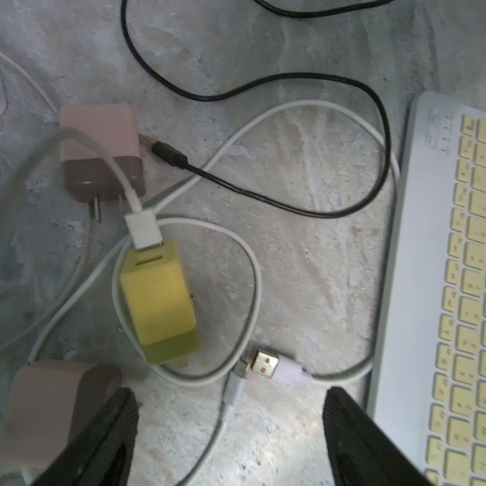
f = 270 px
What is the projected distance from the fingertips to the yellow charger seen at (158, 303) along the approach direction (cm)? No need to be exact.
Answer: That'd be 4 centimetres.
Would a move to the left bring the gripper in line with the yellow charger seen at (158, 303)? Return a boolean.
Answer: True
